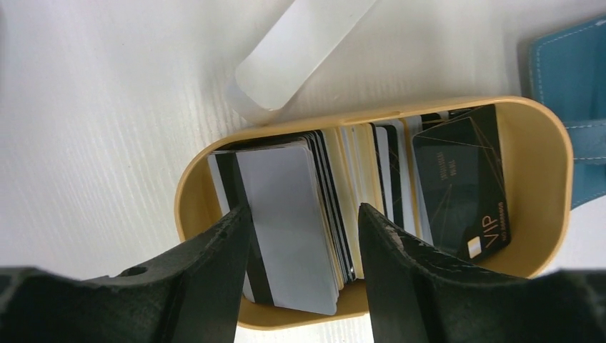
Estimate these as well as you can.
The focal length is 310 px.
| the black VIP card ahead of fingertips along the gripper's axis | 1.4cm |
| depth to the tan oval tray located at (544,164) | 15.8cm |
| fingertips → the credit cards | 0.9cm |
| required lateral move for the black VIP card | Right |
